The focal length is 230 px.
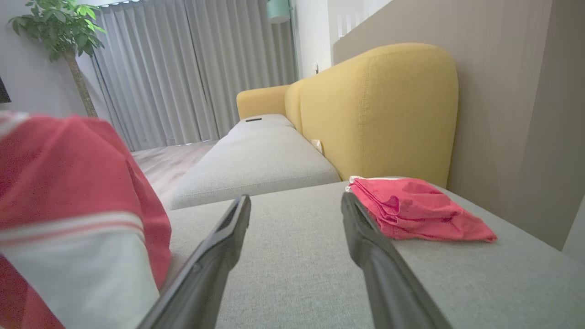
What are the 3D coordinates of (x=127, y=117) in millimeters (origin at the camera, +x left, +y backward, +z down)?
(2656, -3539, -1053)

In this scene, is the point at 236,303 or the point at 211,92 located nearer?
the point at 236,303

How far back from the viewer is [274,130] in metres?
1.449

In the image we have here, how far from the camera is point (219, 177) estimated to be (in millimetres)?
734

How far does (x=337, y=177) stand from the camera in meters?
0.756

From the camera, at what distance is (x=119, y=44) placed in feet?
10.425

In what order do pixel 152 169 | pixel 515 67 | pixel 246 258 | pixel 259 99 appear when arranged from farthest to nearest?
pixel 259 99, pixel 152 169, pixel 515 67, pixel 246 258

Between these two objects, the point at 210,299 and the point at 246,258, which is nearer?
the point at 210,299

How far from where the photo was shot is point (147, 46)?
323.6 cm

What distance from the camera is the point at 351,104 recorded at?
25.09 inches

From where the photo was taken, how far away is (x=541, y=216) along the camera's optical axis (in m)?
0.526

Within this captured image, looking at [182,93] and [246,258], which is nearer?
[246,258]

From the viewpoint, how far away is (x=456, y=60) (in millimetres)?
626

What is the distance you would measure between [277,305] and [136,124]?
433.3 centimetres

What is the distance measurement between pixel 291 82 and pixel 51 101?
3.128 meters

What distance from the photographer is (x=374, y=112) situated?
599 millimetres

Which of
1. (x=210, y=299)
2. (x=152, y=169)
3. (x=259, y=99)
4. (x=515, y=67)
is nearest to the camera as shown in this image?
(x=210, y=299)

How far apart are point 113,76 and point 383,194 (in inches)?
175.04

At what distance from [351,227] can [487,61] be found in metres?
0.712

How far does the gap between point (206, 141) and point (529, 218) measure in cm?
380.5

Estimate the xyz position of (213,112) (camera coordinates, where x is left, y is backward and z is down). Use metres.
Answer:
(1.311, -3.687, -1.155)

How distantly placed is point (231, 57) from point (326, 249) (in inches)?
151.75

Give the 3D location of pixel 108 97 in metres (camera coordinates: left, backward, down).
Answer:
(2.863, -3.394, -1.325)
